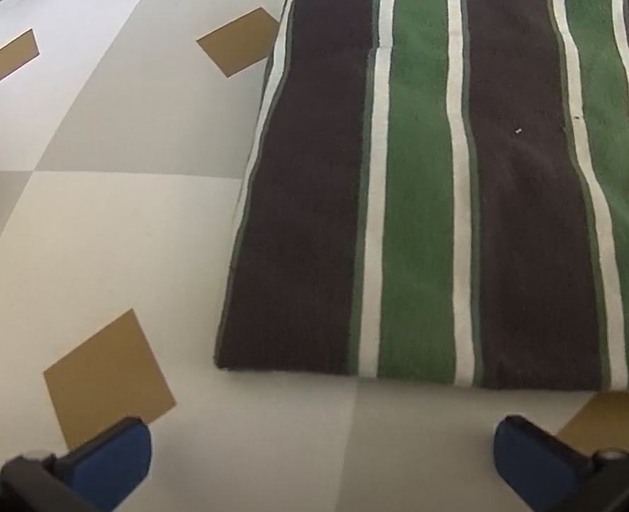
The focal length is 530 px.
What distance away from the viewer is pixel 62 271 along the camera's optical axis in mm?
201

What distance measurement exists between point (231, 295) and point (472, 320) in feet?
0.250

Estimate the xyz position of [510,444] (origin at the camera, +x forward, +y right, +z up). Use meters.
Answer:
(0.125, 0.051, -0.049)

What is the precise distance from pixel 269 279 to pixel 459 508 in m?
0.093

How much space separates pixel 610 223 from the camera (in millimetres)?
160

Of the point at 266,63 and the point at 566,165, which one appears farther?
the point at 266,63

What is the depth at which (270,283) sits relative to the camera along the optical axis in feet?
0.551

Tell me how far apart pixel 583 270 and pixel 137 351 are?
155 mm

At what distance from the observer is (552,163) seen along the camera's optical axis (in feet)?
0.577

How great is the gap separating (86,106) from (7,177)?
56 mm

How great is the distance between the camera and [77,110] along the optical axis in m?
0.255

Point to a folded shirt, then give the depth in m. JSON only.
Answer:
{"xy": [525, 180], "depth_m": 0.172}

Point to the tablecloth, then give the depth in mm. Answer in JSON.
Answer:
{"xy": [64, 209], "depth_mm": 219}

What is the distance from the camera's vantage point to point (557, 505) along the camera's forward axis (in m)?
0.072

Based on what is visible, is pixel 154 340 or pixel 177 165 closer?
pixel 154 340

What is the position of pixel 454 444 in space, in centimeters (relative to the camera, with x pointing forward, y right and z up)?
(15.1, 4.3, -5.7)

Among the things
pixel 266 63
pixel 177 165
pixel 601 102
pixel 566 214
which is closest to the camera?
pixel 566 214

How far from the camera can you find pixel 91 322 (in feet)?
0.615

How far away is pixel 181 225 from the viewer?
20.7 centimetres
